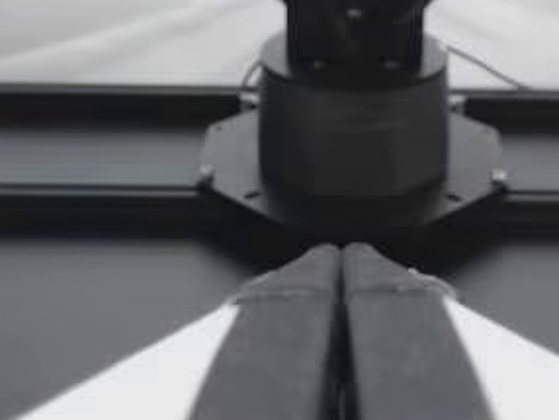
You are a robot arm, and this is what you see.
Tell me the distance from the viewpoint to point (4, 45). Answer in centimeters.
105.1cm

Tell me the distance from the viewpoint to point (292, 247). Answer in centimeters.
72.0cm

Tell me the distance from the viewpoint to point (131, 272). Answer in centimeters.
73.9cm

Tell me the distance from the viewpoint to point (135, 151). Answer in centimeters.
88.3cm

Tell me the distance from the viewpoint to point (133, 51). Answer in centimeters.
105.9cm

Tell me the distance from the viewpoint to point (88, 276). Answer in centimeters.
73.7cm

